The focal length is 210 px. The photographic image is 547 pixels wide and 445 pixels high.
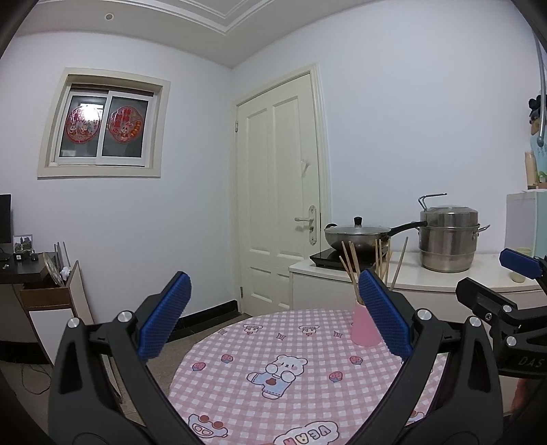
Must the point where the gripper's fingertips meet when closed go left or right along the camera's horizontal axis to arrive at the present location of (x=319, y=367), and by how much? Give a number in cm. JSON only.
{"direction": "right", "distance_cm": 9.0}

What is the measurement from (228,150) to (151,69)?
1096mm

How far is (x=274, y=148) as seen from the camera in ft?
5.13

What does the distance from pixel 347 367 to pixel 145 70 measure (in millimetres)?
2144

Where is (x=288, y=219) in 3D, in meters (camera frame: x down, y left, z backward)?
(0.059, -0.094, -1.499)

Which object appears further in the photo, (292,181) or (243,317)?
(243,317)

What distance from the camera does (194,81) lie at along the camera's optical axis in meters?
1.61

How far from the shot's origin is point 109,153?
1190 mm

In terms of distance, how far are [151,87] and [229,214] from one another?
1.36 m

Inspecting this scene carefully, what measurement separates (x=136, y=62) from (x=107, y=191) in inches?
43.77

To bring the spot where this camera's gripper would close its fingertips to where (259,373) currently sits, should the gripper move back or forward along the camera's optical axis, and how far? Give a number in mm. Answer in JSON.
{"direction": "forward", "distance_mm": 193}

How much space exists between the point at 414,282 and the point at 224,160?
176.7cm

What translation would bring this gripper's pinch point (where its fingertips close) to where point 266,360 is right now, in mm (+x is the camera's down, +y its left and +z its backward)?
(280, 18, -235)

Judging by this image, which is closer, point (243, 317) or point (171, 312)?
point (171, 312)

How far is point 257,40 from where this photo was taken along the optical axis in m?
1.50

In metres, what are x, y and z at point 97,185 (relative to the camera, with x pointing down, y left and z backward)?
(-0.178, 1.229, -1.073)

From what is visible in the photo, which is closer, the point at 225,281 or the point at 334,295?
the point at 334,295

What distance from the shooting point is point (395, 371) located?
0.879 feet

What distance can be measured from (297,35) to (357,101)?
3.025ft

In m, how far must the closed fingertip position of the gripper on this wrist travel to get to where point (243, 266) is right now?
1.79

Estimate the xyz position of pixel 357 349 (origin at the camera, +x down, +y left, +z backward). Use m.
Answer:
(0.309, -0.185, -0.373)

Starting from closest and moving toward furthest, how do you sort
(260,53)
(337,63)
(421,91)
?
(421,91), (337,63), (260,53)

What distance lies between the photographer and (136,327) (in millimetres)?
63

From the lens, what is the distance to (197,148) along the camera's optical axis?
1679mm

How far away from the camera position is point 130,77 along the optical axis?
1.14 meters

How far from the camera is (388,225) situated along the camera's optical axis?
3.379 feet

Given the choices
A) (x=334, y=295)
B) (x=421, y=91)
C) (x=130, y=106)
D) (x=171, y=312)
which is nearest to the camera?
(x=171, y=312)
